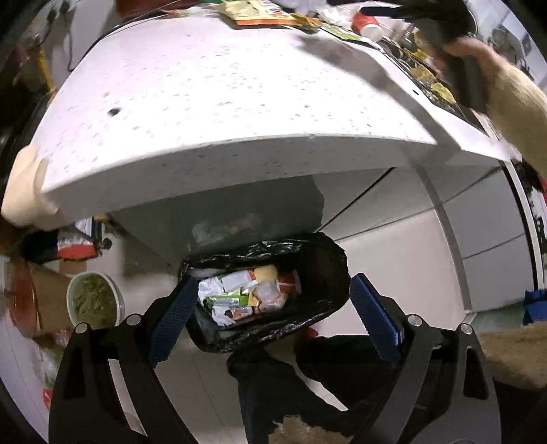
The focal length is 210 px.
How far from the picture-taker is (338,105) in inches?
4.76

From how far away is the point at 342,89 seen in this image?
132mm

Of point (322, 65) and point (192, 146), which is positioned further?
point (322, 65)

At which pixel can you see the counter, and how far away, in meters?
(212,102), 0.099 meters

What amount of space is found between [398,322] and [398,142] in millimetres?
138

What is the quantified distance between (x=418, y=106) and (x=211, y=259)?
45.2 centimetres

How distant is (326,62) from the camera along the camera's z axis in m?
0.149

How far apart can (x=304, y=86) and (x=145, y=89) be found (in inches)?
4.20

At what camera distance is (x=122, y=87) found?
9.4cm

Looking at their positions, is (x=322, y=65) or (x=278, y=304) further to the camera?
(x=278, y=304)

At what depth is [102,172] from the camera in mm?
80

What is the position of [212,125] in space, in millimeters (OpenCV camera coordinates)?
(-31, -49, 94)

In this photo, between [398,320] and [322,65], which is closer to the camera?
[398,320]

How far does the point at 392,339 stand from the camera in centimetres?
6.5

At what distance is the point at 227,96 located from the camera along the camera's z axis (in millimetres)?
103

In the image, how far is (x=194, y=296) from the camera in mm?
106

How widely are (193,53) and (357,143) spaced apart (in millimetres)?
149

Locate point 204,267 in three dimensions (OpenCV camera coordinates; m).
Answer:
(-0.153, 0.098, 0.439)
